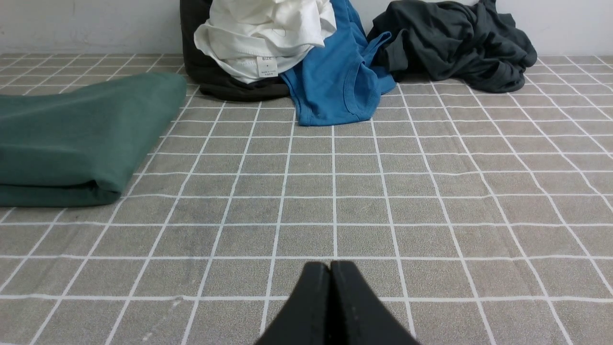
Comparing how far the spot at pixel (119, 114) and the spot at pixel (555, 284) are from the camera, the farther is the spot at pixel (119, 114).
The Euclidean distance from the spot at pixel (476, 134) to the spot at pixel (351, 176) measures 17.0 centimeters.
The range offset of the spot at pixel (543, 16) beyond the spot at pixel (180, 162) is 18.5 centimeters.
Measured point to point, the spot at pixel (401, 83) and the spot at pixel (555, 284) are 38.8 centimeters apart.
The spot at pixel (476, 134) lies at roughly 50.2 centimeters from the camera.
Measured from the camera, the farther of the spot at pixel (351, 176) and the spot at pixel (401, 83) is the spot at pixel (401, 83).
